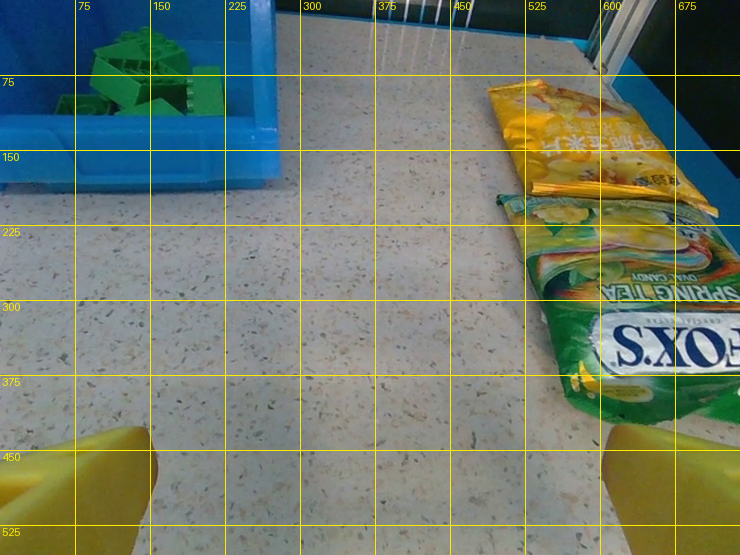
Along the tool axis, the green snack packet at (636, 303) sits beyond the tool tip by 13.0 cm.
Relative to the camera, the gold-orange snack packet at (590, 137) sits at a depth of 33.3 cm.
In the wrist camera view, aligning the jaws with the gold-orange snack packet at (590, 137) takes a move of 15.9 cm right and 2.1 cm up.
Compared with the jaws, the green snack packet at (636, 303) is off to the right.
